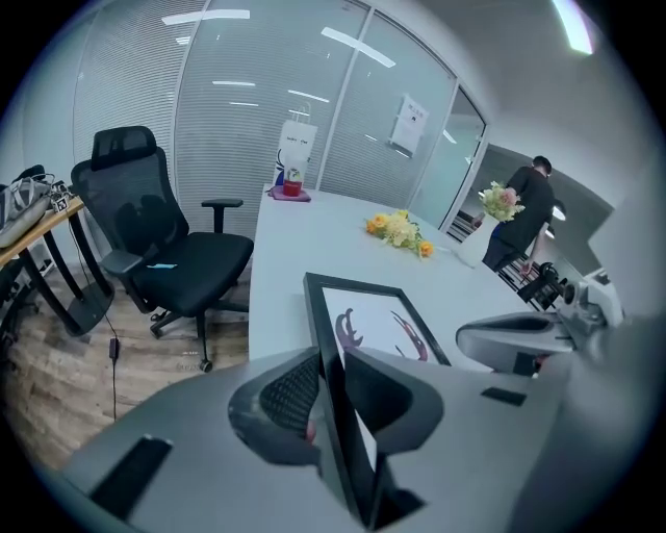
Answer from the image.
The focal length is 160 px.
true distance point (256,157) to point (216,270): 84.2 centimeters.
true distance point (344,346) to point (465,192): 270.7 centimeters.
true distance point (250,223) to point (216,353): 96.4 centimeters.
